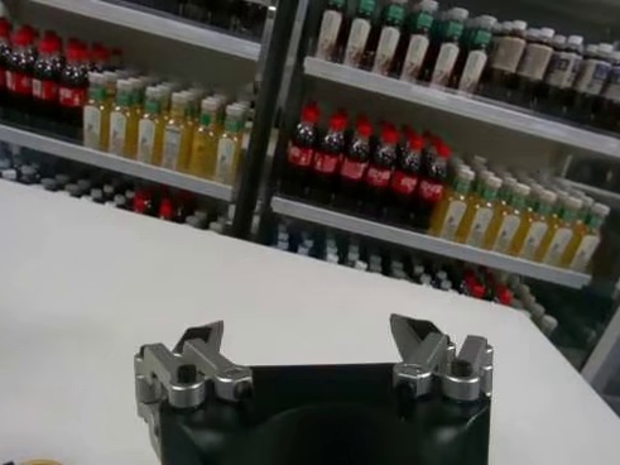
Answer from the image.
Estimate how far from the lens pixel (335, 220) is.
1119 mm
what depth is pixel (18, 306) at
367 mm
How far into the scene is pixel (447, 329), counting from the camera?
535 mm
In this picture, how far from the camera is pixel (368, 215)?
1144 mm
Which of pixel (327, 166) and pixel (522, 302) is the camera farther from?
pixel (522, 302)
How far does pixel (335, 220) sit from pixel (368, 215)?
95 mm
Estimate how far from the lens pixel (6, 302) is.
368 mm
